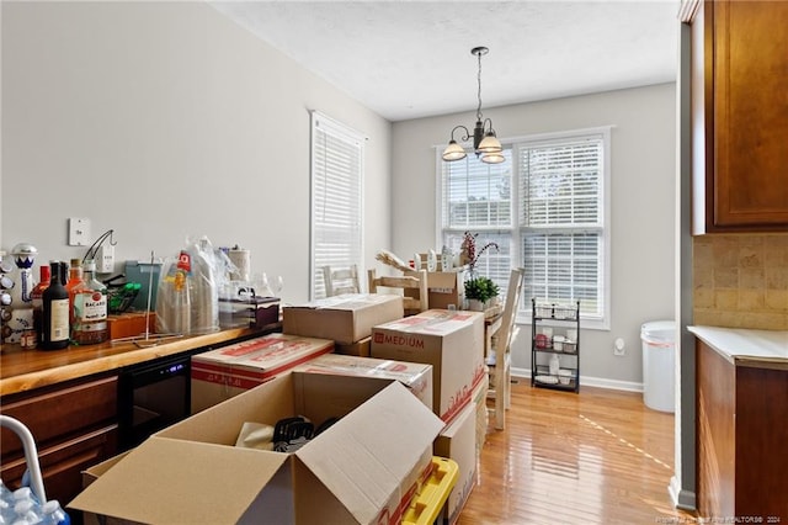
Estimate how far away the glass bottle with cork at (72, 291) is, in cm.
161.5
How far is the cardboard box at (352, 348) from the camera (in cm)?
172.2
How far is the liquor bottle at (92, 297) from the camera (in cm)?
158.4
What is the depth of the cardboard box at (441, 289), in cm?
258.6
